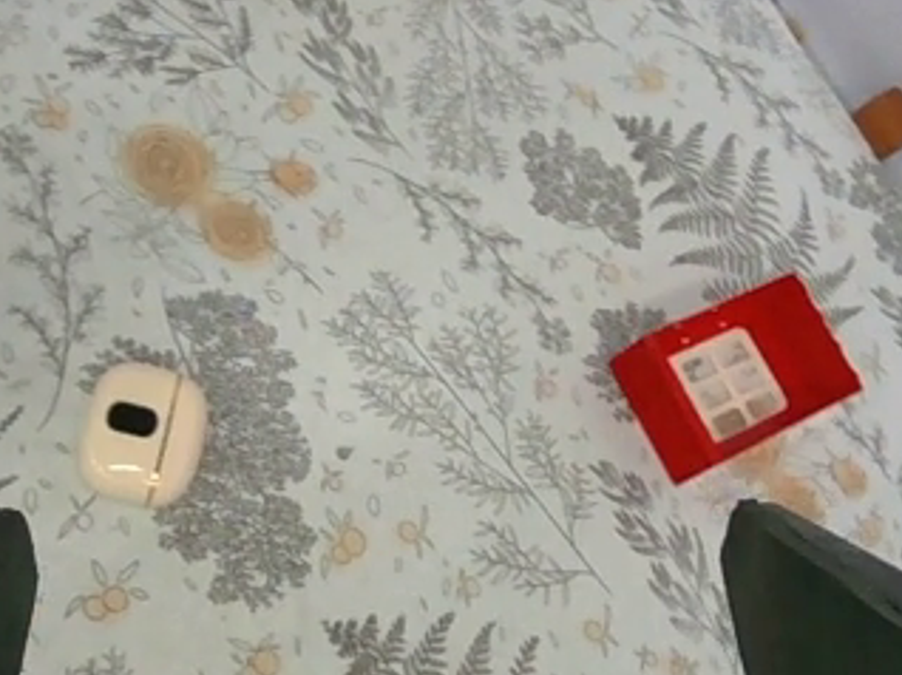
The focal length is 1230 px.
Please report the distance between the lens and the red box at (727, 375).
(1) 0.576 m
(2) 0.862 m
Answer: (1) 0.576 m
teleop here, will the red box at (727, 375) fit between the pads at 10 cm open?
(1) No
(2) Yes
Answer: (2) Yes
